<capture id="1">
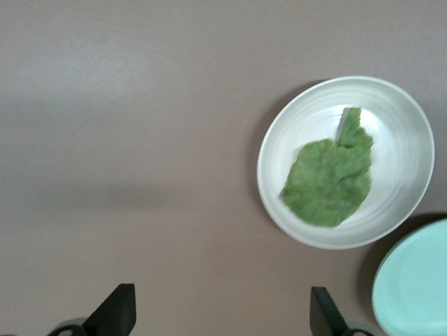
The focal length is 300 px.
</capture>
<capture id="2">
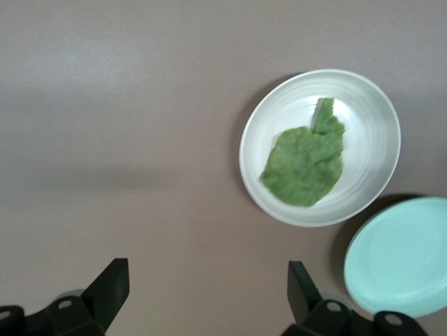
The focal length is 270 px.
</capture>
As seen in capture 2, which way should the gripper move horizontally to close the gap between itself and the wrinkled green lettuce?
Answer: right
